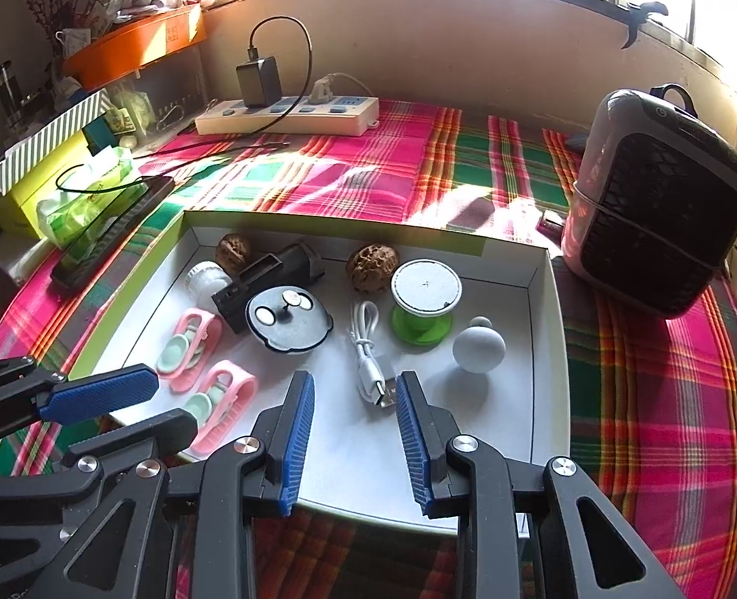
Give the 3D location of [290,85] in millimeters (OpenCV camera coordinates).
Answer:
(-126, -358, 463)

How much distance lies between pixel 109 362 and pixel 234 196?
18.2cm

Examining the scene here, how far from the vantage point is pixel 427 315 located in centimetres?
14.8

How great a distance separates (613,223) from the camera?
0.149 meters

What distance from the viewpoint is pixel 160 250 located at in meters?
0.190

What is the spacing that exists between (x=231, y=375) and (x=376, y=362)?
0.070 meters

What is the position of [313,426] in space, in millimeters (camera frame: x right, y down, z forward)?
(-26, 60, 148)

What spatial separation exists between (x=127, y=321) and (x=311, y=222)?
5.24 inches

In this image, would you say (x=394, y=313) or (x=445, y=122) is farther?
(x=445, y=122)

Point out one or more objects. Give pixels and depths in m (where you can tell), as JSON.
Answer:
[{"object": "plaid cloth", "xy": [668, 422]}, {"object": "grey knob", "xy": [479, 347], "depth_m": 0.148}, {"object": "round black lid", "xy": [289, 322], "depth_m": 0.164}, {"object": "white USB cable", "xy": [368, 346]}, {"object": "shallow white tray", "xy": [549, 346], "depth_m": 0.143}]

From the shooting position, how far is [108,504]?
0.157ft

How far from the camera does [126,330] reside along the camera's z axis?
167 mm

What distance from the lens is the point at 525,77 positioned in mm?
346

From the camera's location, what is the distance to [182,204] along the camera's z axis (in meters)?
0.275

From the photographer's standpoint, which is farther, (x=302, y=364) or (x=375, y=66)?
(x=375, y=66)

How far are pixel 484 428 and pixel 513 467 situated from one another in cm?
7.2

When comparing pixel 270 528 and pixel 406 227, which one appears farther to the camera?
pixel 406 227

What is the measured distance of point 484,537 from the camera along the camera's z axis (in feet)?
0.163
